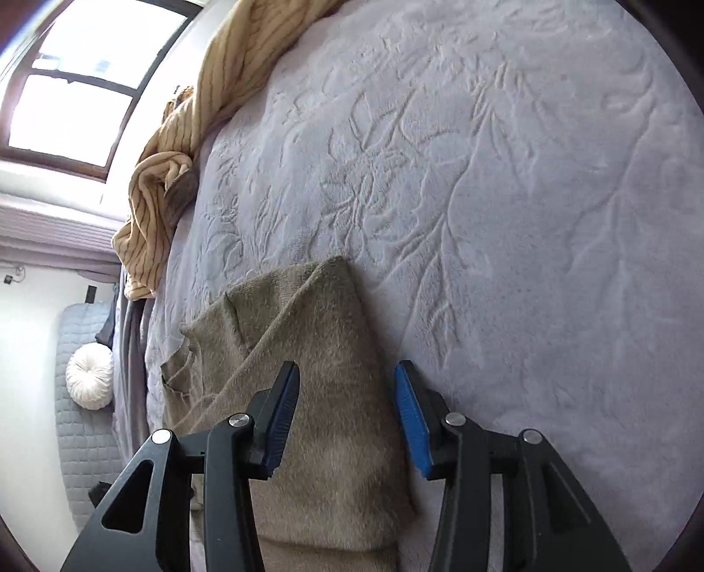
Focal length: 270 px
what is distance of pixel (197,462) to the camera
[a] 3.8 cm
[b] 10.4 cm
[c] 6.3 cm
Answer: c
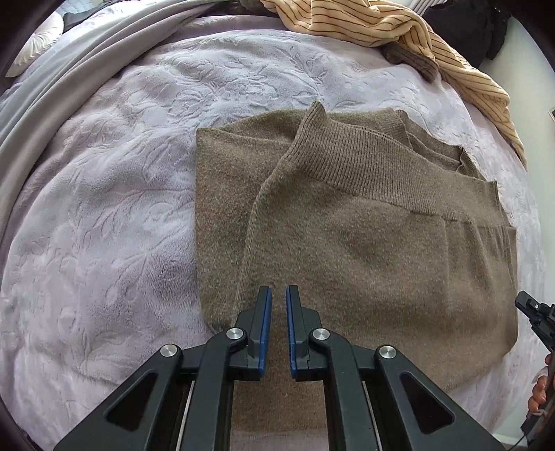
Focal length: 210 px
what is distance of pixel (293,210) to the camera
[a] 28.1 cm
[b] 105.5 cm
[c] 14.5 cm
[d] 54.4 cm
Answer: c
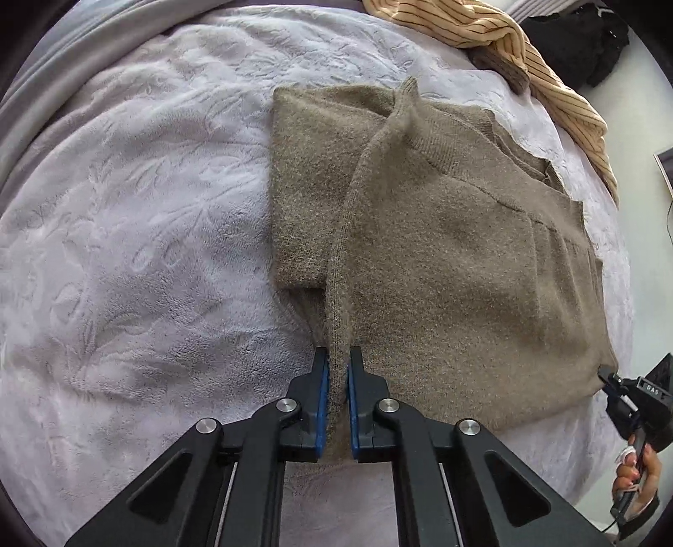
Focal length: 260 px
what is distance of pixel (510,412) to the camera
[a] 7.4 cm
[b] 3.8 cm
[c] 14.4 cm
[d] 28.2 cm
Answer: c
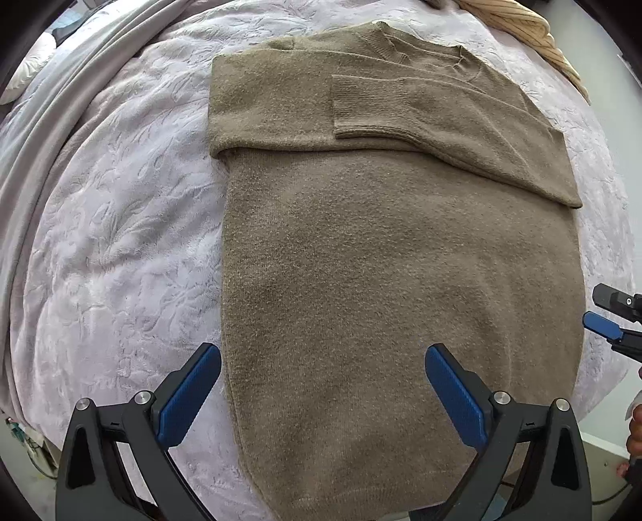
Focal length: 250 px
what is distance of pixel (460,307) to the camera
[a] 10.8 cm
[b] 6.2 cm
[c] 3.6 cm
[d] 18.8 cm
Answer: d
